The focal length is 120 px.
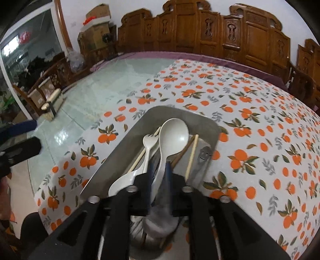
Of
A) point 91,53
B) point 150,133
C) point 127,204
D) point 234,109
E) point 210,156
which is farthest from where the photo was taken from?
point 91,53

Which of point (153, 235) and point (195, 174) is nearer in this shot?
point (153, 235)

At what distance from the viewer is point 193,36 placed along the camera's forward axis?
2.864 ft

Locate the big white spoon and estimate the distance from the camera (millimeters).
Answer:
[174, 134], 205 millimeters

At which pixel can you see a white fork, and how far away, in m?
(149,144), 0.193 m

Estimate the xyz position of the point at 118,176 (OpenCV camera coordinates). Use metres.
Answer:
(-0.066, 0.066, 0.185)

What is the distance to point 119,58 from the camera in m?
1.244

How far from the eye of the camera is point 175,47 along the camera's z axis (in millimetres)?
1038

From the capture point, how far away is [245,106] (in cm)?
26.1

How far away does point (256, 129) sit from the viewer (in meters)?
0.211

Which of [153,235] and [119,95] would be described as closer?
[153,235]

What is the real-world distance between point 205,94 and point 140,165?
9.74 inches

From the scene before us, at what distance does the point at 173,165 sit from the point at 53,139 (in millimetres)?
387

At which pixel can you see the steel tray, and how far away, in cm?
(210,127), 17.9 cm

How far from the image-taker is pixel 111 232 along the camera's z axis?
1.61 inches

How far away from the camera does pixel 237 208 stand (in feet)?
0.173

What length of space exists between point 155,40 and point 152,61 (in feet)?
2.862

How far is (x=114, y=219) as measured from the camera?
49mm

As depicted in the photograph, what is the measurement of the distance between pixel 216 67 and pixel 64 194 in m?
0.671

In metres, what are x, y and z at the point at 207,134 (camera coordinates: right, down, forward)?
(0.080, -0.001, 0.192)
